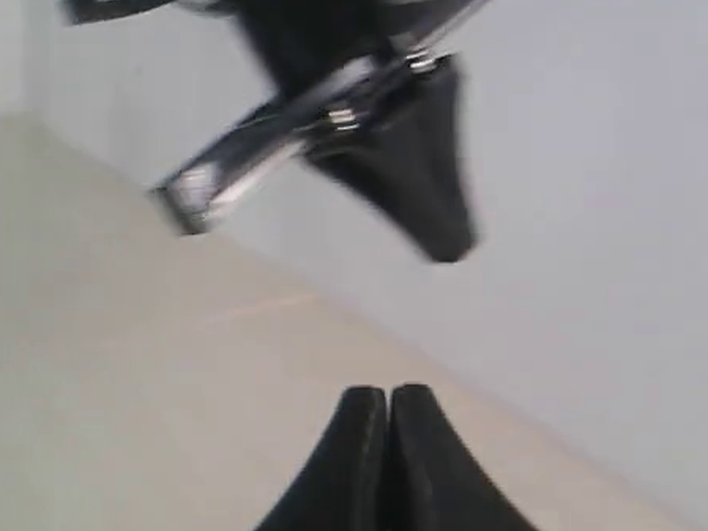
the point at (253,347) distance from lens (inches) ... 38.8
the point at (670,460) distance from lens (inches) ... 28.4
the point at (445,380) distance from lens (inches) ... 37.3
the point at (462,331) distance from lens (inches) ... 35.7
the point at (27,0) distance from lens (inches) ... 64.9
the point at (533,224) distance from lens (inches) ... 30.9
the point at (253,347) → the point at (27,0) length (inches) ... 43.0
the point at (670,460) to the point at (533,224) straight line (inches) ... 10.0
